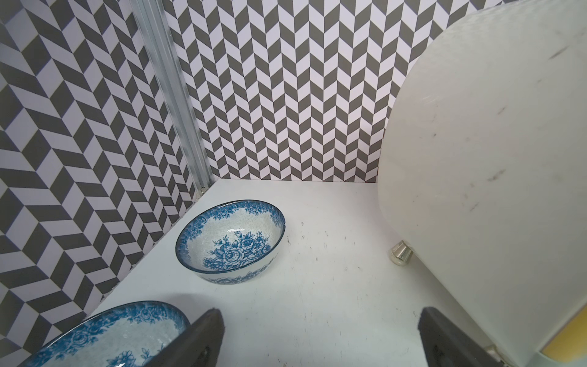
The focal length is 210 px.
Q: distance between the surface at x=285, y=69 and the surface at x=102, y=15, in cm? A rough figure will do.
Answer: Measured in 3D, the distance from the surface at x=285, y=69 to the surface at x=102, y=15 is 26cm.
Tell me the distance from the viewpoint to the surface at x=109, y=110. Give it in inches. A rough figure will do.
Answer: The distance between the lens and the surface at x=109, y=110 is 12in.
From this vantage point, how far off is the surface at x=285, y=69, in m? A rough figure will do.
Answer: The depth of the surface at x=285, y=69 is 0.39m.
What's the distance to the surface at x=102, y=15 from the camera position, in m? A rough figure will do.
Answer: Relative to the camera, the surface at x=102, y=15 sits at a depth of 0.28m.
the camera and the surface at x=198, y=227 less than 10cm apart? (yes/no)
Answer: No
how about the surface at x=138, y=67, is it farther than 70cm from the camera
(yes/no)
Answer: No
